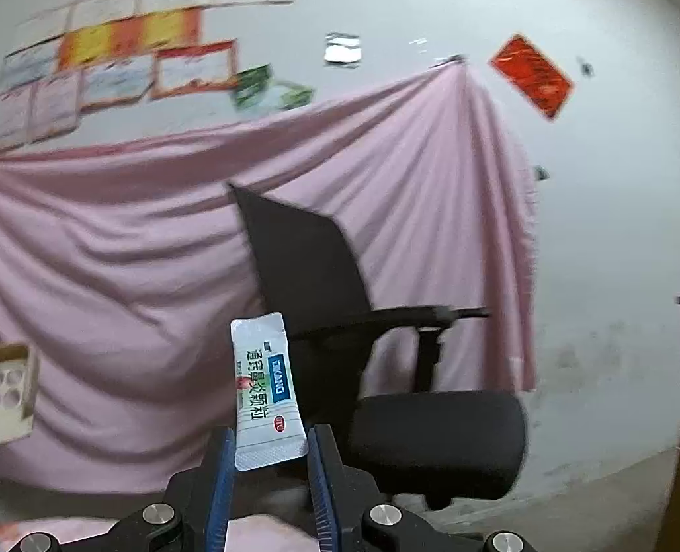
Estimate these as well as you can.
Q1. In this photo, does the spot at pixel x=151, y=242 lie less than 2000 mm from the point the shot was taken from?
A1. yes

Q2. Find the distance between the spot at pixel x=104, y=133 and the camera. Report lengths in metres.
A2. It's roughly 1.072 m from the lens.

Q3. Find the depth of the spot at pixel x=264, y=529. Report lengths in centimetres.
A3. 31.7 cm from the camera.

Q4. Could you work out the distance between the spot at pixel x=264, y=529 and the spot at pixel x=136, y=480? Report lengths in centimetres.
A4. My estimate is 81.7 cm.

